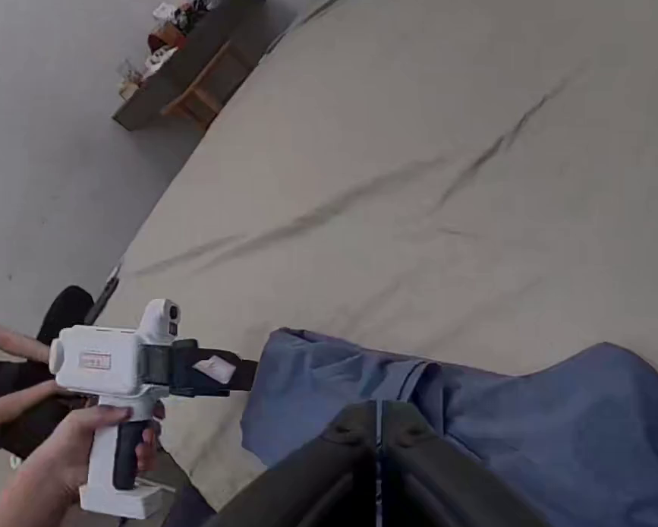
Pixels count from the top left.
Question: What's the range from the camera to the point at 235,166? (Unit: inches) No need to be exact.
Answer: About 36 in.

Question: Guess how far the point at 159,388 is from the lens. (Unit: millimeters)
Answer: About 404 mm.

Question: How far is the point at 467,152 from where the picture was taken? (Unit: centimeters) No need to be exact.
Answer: About 45 cm.

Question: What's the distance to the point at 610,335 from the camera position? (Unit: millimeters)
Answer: About 255 mm.

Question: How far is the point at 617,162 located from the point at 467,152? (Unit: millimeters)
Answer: About 174 mm.

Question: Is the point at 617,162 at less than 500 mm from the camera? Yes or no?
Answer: Yes.

